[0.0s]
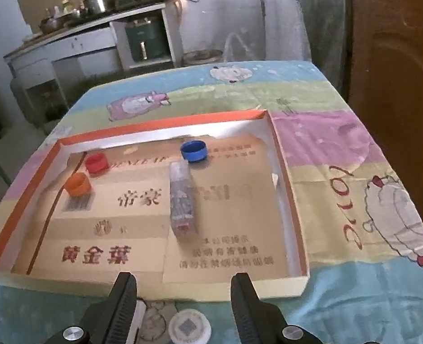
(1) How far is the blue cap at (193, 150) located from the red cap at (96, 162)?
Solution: 4.9 inches
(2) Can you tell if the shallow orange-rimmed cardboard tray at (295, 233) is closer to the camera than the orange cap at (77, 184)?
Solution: Yes
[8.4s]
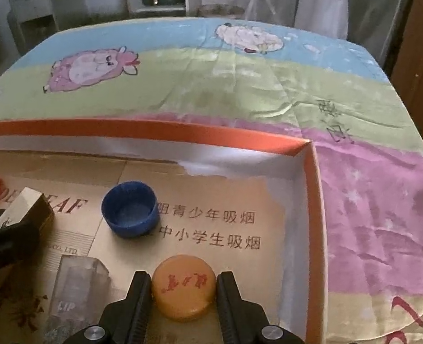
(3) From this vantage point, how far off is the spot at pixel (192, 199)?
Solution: 6.2 inches
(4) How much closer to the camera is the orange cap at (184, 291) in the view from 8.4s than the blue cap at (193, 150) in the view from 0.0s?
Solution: 8.8 inches
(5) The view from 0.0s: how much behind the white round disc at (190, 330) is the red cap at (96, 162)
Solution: 6.5 inches
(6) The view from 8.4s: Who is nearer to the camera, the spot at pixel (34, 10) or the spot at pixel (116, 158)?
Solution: The spot at pixel (116, 158)
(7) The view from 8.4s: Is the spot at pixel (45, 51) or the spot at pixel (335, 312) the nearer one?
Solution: The spot at pixel (335, 312)
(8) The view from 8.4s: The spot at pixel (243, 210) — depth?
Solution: 6.0 inches
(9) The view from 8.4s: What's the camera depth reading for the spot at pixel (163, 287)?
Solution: 4.3 inches
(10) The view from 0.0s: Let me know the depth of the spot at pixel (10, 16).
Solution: 66.7 inches
